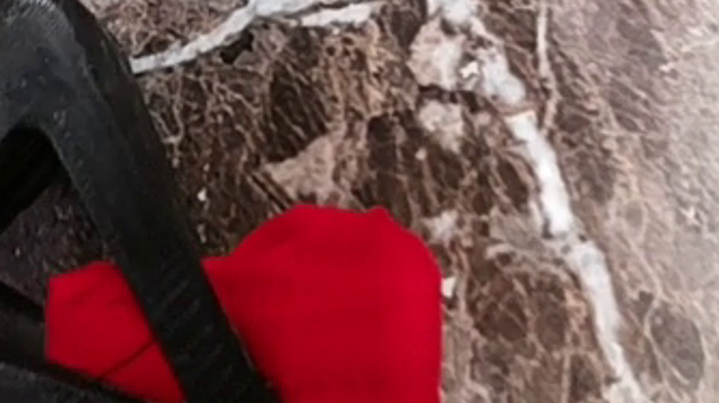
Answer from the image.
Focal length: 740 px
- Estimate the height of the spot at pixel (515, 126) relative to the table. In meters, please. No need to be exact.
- approximately 0.00 meters
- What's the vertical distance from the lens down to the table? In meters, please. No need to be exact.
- approximately 0.14 meters
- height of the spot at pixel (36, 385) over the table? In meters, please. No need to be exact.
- approximately 0.06 meters
